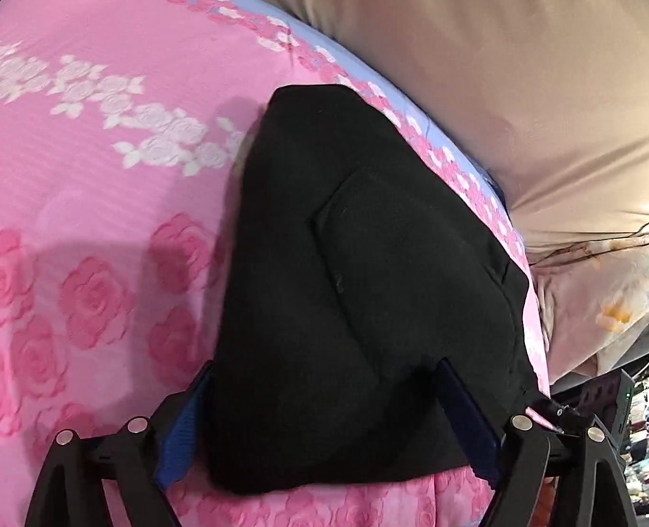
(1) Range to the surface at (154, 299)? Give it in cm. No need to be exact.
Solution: Approximately 11 centimeters.
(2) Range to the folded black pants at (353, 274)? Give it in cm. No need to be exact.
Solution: Approximately 12 centimeters.
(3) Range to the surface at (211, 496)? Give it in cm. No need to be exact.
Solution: Approximately 8 centimeters.
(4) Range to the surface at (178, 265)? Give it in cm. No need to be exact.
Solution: Approximately 12 centimeters.
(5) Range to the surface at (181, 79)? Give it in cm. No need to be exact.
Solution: Approximately 16 centimeters.
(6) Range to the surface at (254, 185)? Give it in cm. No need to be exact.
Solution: Approximately 14 centimeters.
